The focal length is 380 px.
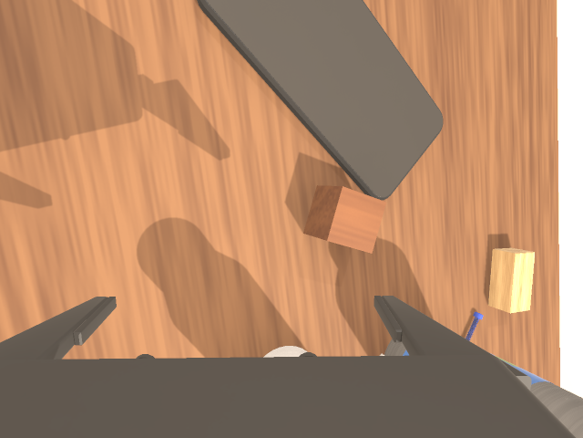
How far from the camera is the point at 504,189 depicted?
0.911 feet

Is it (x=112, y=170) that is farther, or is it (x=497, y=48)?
(x=497, y=48)

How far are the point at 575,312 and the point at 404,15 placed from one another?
60.7 cm

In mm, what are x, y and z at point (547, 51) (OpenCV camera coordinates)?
(190, -124, 282)

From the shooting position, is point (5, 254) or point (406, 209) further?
point (406, 209)

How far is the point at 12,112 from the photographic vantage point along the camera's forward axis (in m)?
0.158

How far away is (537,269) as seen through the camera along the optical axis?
301mm

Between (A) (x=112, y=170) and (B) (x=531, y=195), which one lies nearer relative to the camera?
(A) (x=112, y=170)

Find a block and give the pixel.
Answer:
[511,279]

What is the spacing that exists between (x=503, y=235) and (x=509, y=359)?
0.100 metres

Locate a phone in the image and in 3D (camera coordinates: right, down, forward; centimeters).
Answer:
[337, 81], at (2.5, -7.5, 20.7)

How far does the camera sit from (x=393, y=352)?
0.794 ft

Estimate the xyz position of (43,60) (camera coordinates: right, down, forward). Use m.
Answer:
(-0.105, -0.067, 0.161)

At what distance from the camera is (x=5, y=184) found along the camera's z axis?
160 millimetres

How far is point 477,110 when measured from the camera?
0.260 m

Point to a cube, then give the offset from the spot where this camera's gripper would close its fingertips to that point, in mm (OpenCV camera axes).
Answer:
[344,217], offset (43, -30, 59)

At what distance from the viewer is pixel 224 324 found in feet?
0.668

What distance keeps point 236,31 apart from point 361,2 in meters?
0.075

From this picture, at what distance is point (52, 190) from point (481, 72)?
10.47 inches

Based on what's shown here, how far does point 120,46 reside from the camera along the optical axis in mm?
172

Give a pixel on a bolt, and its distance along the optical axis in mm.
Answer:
(474,325), 273 mm
